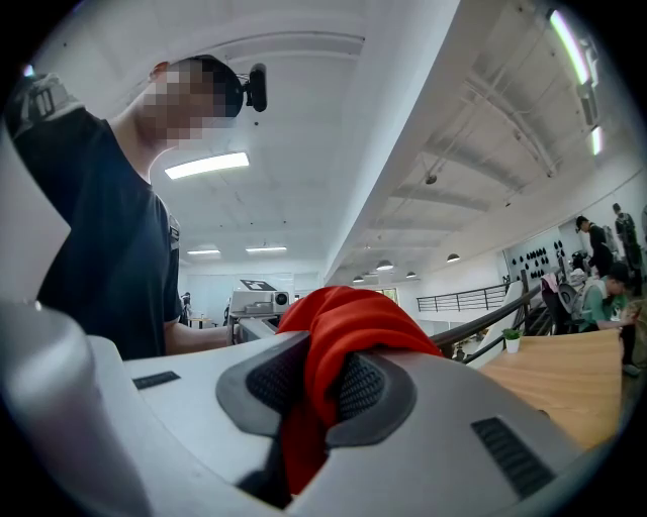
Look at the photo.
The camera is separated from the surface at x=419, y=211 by 4.05 metres.
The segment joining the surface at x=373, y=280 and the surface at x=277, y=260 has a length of 4.31 metres.
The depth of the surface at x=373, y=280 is 6.79 metres.
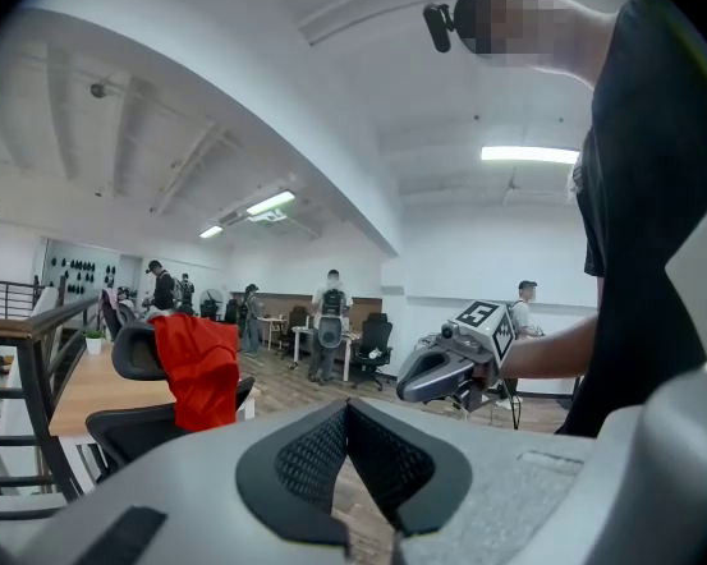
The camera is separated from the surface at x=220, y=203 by 3.82 metres.
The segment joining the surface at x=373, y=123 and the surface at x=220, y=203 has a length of 3.75 metres.
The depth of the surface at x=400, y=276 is 3.26 metres.
